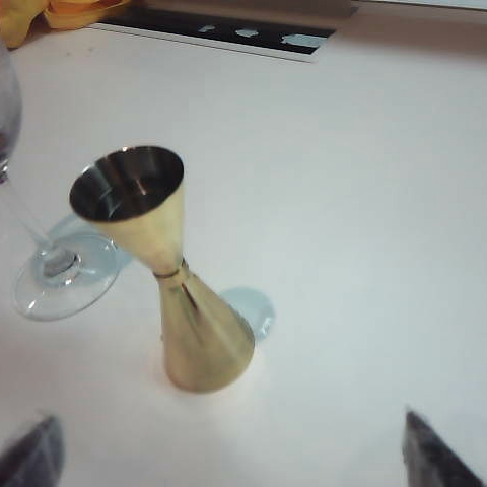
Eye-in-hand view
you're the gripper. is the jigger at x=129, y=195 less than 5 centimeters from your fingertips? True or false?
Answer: false
